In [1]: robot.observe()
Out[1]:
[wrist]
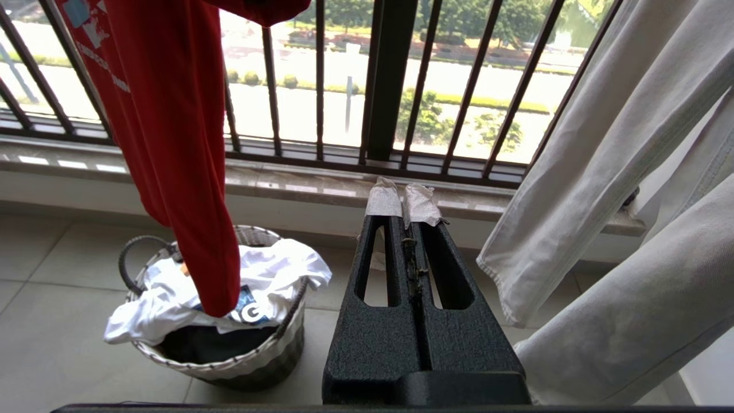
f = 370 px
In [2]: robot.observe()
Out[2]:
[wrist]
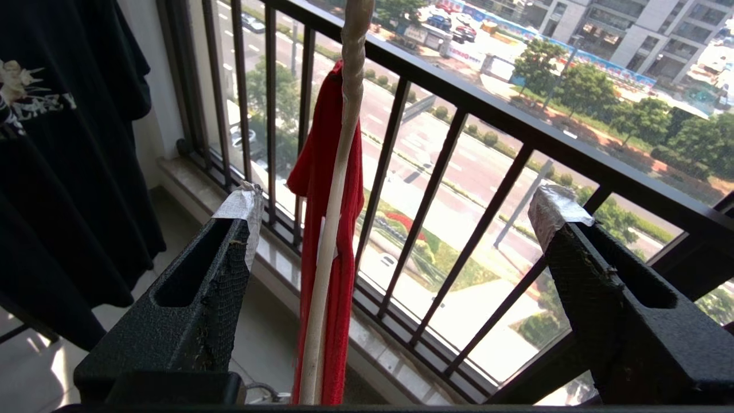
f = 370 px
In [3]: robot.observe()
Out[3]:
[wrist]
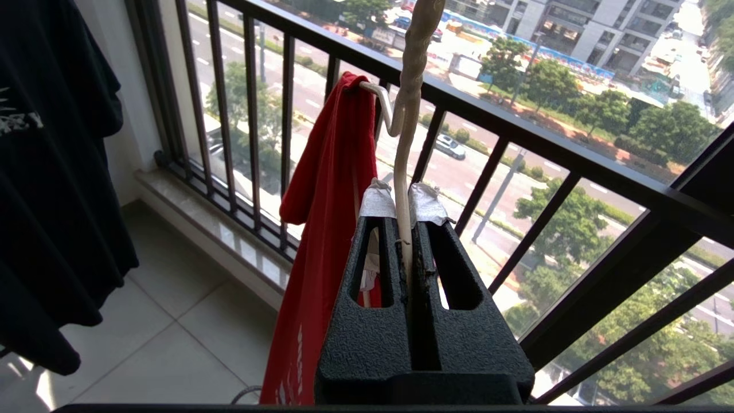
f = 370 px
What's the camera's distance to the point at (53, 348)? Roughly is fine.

26 inches

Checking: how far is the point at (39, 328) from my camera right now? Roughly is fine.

25 inches

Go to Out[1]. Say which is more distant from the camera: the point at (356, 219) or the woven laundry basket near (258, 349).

the point at (356, 219)

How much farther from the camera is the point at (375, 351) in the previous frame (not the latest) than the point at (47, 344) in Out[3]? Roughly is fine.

21 inches

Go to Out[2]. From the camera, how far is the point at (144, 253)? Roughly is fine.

32 inches

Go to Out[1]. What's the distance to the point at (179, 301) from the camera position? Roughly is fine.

27 inches

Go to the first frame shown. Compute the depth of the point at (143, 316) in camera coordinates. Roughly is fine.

26 inches

